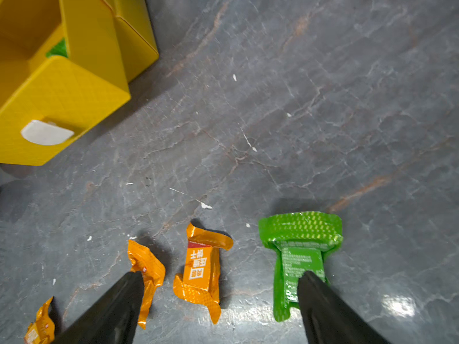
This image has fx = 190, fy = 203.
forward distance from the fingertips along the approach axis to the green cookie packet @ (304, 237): 2.4 in
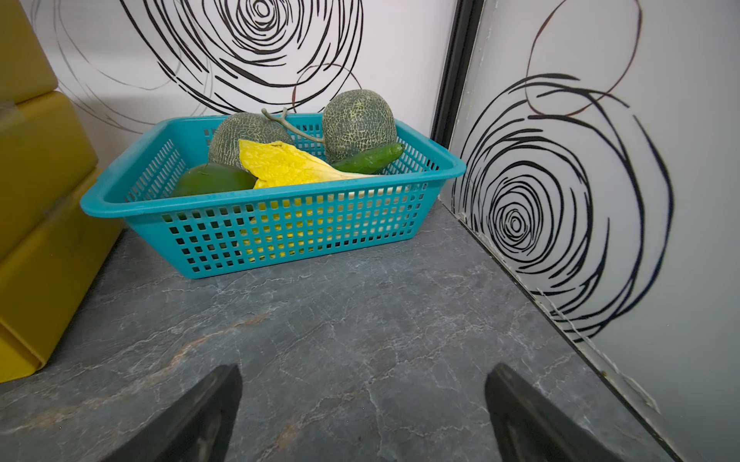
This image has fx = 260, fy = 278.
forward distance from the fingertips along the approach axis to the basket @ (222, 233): 5.9 in
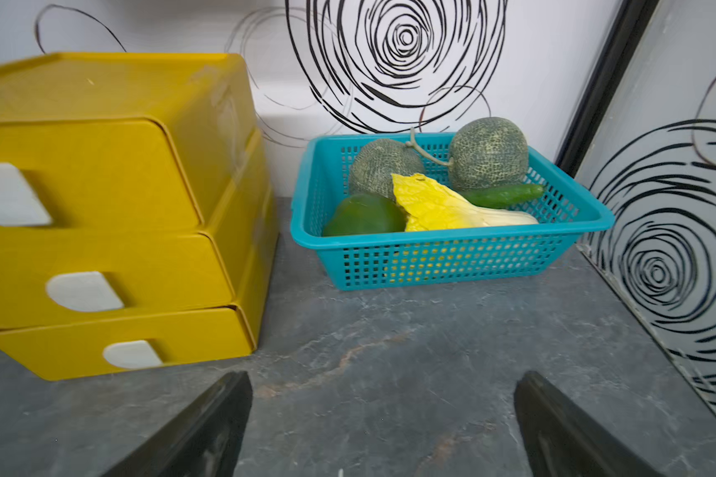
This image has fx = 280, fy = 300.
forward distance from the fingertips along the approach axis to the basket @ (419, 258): 7.9 in
